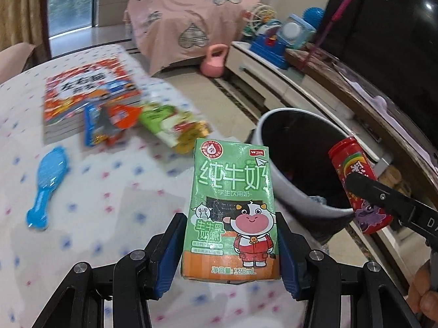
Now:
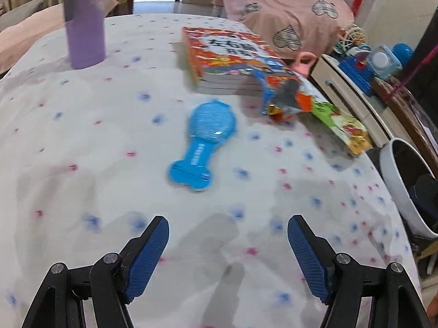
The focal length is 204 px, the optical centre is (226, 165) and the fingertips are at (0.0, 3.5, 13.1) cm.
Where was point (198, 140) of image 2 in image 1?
[40, 189]
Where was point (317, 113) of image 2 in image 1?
[148, 122]
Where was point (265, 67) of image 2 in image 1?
[104, 94]
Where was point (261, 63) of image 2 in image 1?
[102, 90]
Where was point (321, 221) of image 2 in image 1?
[144, 236]
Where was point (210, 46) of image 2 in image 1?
[60, 93]
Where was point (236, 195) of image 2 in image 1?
[66, 227]
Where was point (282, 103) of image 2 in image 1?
[105, 128]
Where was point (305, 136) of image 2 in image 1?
[139, 149]
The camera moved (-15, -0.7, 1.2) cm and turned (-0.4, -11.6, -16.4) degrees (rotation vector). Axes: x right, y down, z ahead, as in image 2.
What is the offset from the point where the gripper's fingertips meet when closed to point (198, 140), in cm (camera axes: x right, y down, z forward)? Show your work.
Match in image 1: (40, 189)
Lens distortion: too large to triangulate
Estimated depth ≈ 18.6 cm
Right of the camera = (x − centre x) × depth ÷ focal length = (198 − 226) × 18.6 ÷ 204 = -2.6 cm
Down from the camera = (y − centre y) × depth ÷ focal length = (140 − 165) × 18.6 ÷ 204 = -2.3 cm
Offset = (right, down, depth) − fingertips = (-2.6, -2.3, 18.6) − (0.0, 3.5, 13.1) = (-2.6, -5.8, 5.5) cm
Between the fingers? no
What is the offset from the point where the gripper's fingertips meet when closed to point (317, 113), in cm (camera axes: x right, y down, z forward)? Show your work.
Match in image 1: (148, 122)
Lens distortion: too large to triangulate
Estimated depth ≈ 24.4 cm
Right of the camera ≈ 12.2 cm
Down from the camera ≈ -6.9 cm
Offset = (right, down, depth) − fingertips = (12.2, -6.9, 24.4) − (0.0, 3.5, 13.1) = (12.2, -10.4, 11.3) cm
Between the fingers? no
